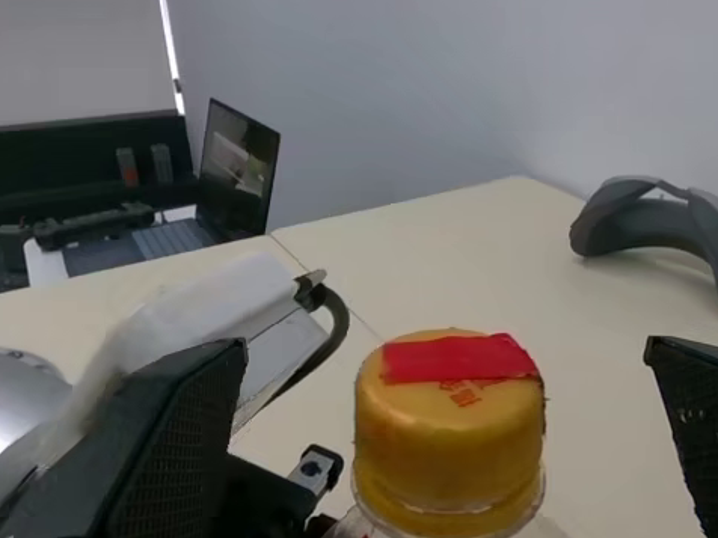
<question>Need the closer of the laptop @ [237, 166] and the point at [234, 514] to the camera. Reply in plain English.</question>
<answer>The closer one is the point at [234, 514].</answer>
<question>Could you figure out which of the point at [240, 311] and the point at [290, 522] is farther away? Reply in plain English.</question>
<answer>I'd go with the point at [290, 522].</answer>
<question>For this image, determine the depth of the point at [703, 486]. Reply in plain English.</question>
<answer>Approximately 8.1 cm.</answer>
